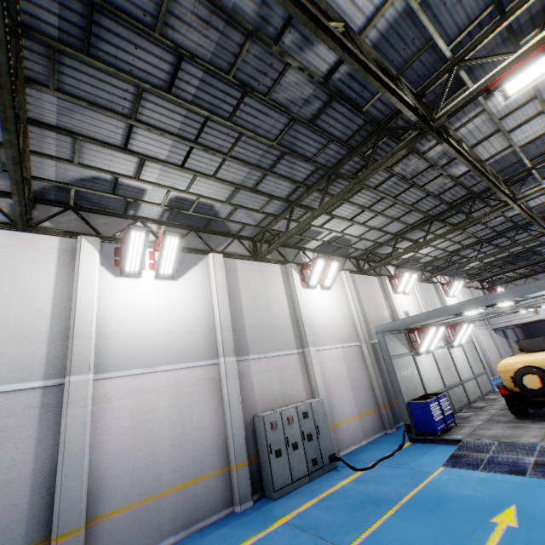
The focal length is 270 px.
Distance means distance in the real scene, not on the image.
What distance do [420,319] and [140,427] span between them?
33.2 ft

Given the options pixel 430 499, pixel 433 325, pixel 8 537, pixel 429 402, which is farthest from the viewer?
pixel 433 325

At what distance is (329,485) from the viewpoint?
8102 millimetres

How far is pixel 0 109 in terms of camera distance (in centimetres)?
440

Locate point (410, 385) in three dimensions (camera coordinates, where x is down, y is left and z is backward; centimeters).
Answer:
(481, -586, -1161)

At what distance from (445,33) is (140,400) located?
36.7ft

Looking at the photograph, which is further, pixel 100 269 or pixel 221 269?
pixel 221 269

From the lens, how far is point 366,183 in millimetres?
9984

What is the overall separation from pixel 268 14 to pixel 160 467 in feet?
33.7

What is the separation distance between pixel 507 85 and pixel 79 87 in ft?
27.5

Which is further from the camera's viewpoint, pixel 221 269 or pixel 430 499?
pixel 221 269

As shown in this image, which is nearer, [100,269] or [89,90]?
[89,90]

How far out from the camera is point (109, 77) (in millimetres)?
5297

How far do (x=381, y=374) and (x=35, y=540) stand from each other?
13270 mm

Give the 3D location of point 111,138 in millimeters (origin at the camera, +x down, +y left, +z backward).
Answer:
(-3203, 3854, -6508)

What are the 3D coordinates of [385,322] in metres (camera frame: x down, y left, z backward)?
(2.92, -6.61, -15.95)

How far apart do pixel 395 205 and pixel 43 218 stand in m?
12.6

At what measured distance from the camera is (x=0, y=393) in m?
5.91

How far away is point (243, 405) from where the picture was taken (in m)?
9.00

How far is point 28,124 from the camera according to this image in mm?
5867

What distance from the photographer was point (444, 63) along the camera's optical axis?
6242 millimetres

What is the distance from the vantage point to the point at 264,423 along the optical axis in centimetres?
850

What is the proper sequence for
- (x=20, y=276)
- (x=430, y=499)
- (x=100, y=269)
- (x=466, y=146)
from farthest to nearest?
(x=466, y=146) > (x=100, y=269) > (x=20, y=276) > (x=430, y=499)
